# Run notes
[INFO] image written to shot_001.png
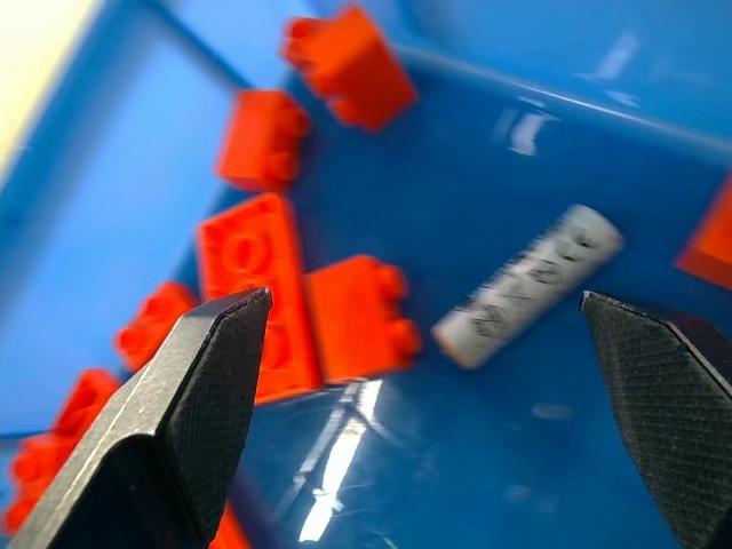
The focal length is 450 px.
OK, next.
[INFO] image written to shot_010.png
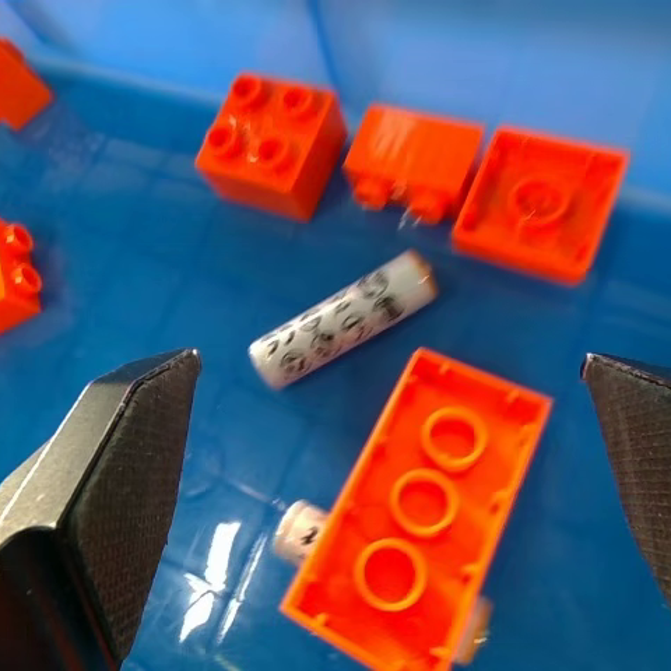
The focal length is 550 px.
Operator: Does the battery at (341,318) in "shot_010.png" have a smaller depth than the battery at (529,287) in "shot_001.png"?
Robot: no
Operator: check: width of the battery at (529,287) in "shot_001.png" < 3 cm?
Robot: yes
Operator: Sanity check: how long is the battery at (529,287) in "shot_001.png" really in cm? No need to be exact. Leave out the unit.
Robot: 5
